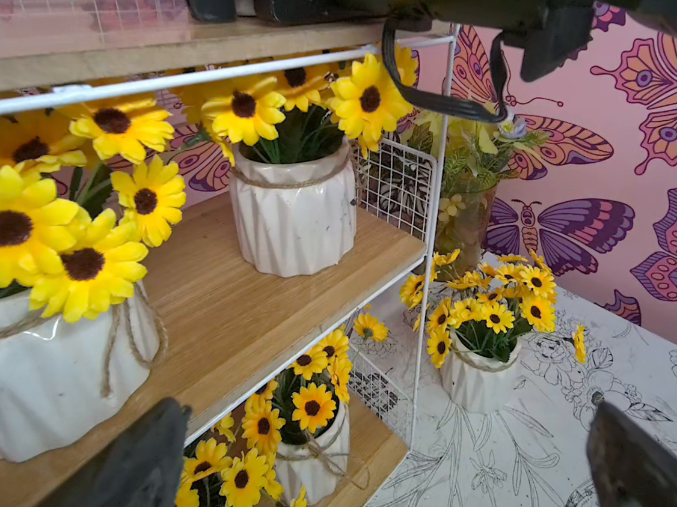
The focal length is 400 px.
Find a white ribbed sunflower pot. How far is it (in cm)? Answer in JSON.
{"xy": [295, 203], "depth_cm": 26.1}
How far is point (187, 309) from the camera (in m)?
0.261
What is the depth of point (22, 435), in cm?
17.5
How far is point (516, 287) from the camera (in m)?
0.448
